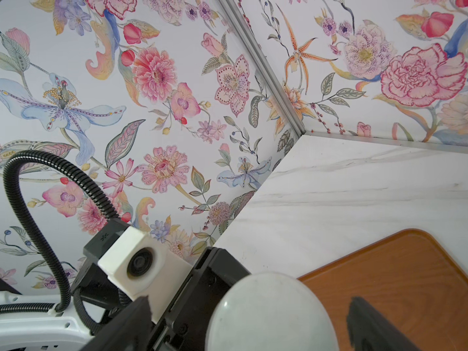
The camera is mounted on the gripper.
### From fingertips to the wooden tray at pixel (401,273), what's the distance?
41.9 cm

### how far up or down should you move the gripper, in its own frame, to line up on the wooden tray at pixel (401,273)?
down: 21.8 cm

